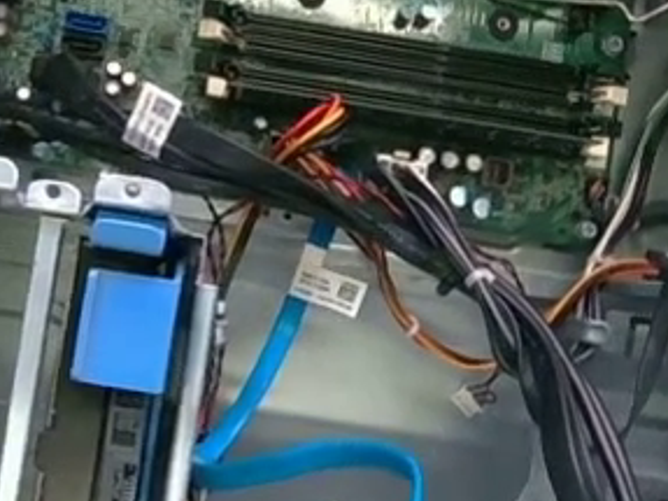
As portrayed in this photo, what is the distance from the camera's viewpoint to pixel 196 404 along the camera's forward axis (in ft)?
0.722

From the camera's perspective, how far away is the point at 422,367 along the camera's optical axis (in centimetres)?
37.7

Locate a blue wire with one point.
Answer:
[268, 364]

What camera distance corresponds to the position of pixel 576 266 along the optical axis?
1.232 ft

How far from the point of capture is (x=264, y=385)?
0.305 m

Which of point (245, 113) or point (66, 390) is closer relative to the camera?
point (66, 390)

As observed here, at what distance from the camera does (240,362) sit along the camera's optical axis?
1.189 feet

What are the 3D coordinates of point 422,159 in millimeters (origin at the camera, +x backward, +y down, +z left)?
(-346, -33, -31)

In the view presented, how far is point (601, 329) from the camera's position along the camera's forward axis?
338 millimetres

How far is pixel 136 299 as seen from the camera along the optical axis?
8.16 inches

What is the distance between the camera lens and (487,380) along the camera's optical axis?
369 millimetres

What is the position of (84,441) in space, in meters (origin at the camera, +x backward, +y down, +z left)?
(-0.210, 0.044, 0.058)

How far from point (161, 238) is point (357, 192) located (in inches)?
4.42

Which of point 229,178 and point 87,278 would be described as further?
point 229,178

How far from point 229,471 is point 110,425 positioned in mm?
60

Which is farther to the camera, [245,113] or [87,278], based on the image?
[245,113]

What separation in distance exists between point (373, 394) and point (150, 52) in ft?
0.526

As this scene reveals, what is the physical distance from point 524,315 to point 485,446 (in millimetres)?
100
